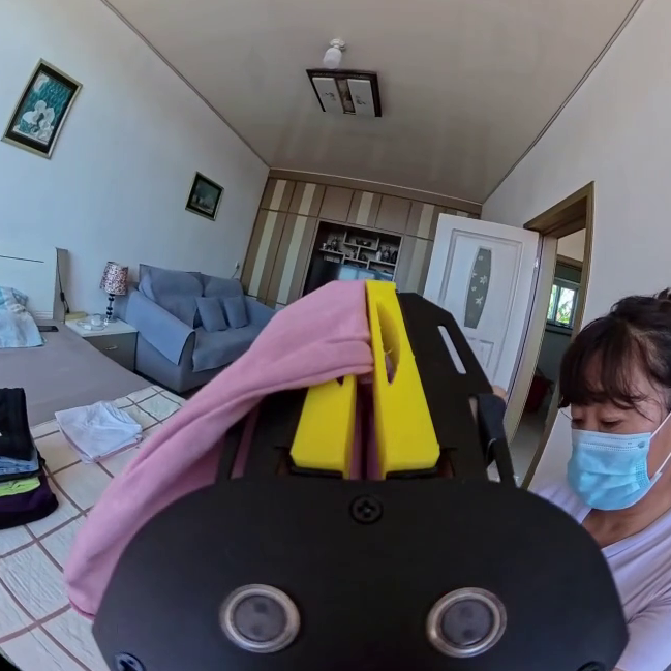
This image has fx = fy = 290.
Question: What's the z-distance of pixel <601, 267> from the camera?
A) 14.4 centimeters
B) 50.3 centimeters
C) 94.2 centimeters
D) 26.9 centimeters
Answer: C)

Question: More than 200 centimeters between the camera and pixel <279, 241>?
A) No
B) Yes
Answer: B)

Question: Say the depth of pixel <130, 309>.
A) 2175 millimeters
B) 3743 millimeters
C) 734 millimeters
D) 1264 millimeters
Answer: A)

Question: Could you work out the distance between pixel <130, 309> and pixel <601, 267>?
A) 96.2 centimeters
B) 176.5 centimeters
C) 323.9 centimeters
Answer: C)

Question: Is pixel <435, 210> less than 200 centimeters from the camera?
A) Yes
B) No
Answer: B)

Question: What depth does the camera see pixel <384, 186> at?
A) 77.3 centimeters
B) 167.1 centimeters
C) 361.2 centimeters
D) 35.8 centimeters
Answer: C)

